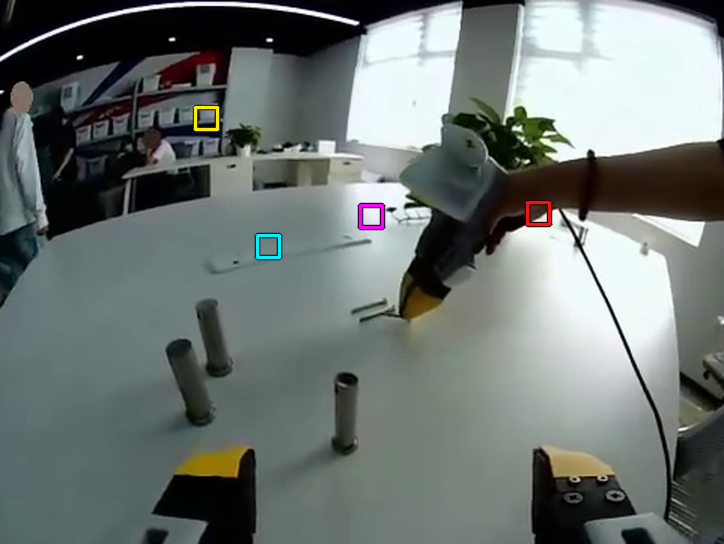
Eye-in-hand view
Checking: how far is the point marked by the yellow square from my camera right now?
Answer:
438 cm.
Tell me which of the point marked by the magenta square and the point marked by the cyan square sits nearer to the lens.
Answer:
The point marked by the cyan square.
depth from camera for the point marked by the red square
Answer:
28 cm.
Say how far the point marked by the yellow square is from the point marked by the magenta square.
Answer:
505 cm.
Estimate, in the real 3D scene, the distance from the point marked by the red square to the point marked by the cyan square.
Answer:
43 cm.
